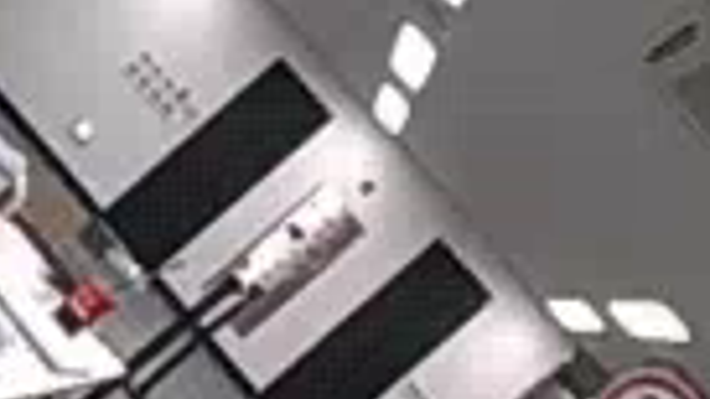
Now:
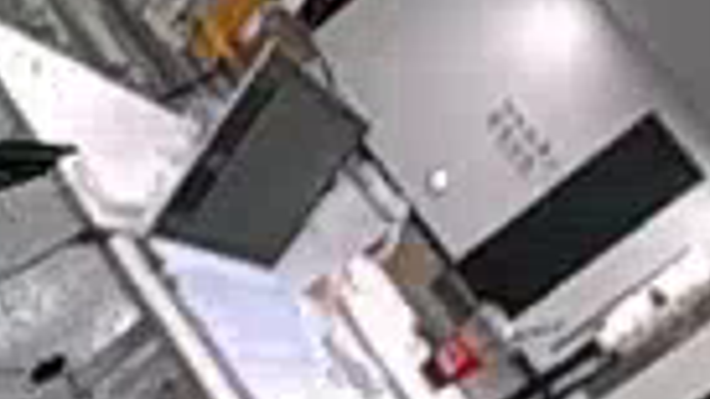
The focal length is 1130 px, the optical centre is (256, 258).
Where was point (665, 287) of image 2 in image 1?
[301, 223]
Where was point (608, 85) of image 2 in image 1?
[239, 33]
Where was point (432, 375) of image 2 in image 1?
[65, 320]
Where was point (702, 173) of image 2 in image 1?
[329, 114]
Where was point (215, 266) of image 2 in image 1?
out of view
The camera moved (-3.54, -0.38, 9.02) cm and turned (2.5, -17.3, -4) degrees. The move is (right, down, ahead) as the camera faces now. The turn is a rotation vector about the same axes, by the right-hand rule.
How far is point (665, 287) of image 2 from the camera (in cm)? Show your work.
Match in image 1: (301, 223)
Lens distortion: small
With the camera's turn undone = (301, 223) rotated by (-2.5, 17.3, 4) degrees = (658, 288)
Disparity in x = 658 − 665 = -7 px, too small to triangulate
Depth ≈ 896.5 cm
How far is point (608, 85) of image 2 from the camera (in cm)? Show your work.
Match in image 1: (239, 33)
Lens distortion: small
With the camera's turn undone = (239, 33) rotated by (-2.5, 17.3, 4) degrees = (603, 87)
Disparity in x = 603 − 608 = -5 px, too small to triangulate
Depth ≈ 889.7 cm
